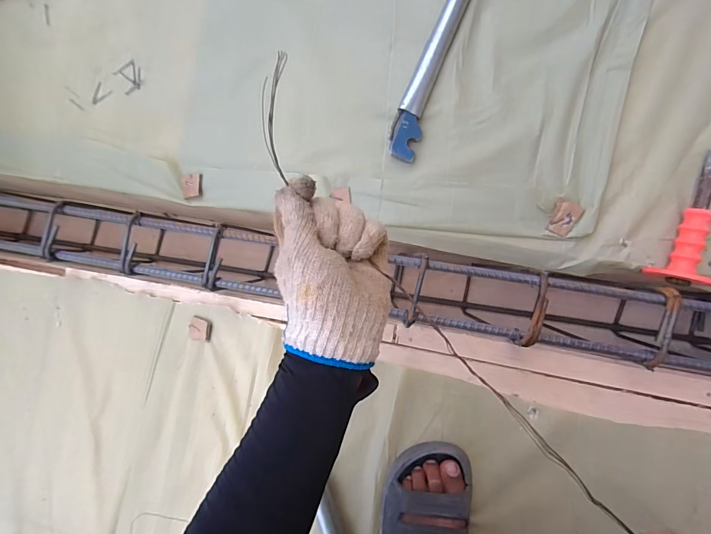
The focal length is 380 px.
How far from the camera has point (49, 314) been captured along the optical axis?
637mm

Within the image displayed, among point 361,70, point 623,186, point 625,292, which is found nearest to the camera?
point 625,292

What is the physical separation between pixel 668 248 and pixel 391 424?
1.451ft

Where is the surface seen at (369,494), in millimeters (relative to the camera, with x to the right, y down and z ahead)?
(20, 321, 535)

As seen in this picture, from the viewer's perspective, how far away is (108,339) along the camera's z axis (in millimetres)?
627

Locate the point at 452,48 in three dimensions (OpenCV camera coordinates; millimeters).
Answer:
(137, -311, 539)

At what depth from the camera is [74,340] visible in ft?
2.09

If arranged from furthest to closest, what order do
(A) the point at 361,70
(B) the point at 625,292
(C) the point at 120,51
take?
(C) the point at 120,51 > (A) the point at 361,70 > (B) the point at 625,292

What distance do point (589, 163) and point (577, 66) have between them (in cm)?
13.1

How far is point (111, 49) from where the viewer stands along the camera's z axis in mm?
638

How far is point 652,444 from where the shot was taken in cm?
48.8

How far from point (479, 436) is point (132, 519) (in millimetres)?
548

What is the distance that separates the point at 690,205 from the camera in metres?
0.50

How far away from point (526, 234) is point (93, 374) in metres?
0.72

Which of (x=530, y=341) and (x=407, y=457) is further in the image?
(x=407, y=457)

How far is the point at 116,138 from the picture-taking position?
2.107 ft

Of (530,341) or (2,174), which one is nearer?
(530,341)

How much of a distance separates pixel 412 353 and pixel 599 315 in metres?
0.45

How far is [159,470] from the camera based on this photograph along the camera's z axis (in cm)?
59.7

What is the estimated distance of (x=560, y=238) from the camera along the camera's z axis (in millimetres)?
529

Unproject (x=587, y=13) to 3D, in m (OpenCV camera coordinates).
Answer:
(0.314, -0.343, 0.512)

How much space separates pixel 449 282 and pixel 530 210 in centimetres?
27.7

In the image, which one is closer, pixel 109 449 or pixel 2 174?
pixel 109 449
